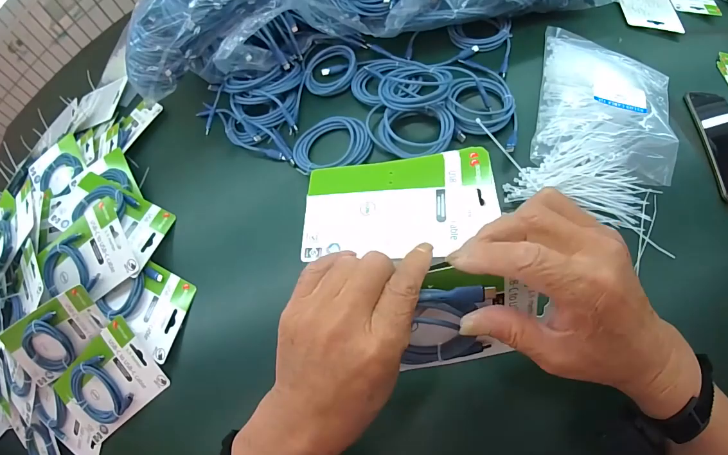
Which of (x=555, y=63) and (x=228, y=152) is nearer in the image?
(x=555, y=63)

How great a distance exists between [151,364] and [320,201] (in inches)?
10.69

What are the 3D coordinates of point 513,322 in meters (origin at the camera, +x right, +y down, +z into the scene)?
(0.084, 0.053, 0.207)

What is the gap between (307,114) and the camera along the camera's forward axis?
1.579 ft

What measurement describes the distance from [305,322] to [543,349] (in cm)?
13.9

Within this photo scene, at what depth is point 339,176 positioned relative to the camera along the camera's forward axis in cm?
39.5

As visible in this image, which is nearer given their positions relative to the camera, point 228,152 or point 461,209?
point 461,209

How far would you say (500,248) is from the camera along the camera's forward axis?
19.7 centimetres

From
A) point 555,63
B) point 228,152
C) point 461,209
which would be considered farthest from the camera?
point 228,152

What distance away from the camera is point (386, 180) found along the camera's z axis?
1.254ft

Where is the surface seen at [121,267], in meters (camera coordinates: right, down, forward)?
(-0.298, 0.037, 0.412)

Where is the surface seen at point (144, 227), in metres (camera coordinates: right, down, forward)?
(-0.286, -0.008, 0.454)

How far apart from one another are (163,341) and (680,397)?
0.49 metres

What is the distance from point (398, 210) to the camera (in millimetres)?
366

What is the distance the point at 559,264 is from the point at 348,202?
0.24 metres

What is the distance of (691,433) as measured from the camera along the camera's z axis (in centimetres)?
17.7

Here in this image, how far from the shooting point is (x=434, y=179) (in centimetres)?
37.0

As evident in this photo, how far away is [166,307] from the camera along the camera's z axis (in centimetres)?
41.6

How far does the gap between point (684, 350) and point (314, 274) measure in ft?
0.85

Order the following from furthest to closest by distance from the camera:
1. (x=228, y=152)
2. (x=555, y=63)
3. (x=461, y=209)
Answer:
1. (x=228, y=152)
2. (x=555, y=63)
3. (x=461, y=209)

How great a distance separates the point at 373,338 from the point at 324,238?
0.578 feet

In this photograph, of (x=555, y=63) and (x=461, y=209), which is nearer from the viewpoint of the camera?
(x=461, y=209)

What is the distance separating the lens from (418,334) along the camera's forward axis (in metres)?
0.29
